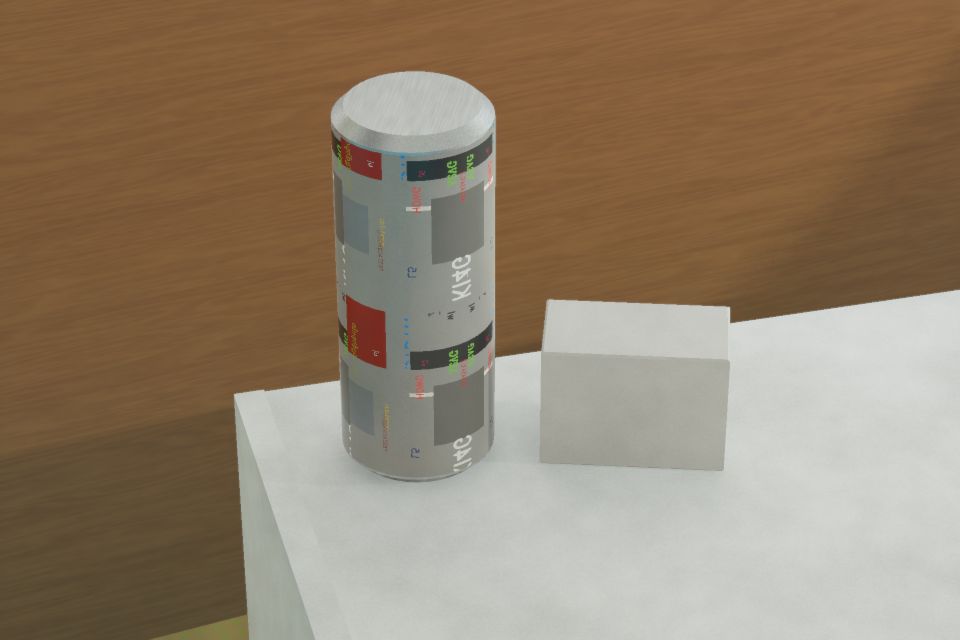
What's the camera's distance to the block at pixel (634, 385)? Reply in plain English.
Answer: About 86.1 cm from the camera.
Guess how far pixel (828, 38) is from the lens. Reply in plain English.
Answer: Maybe 183.5 cm.
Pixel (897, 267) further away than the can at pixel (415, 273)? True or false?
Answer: true
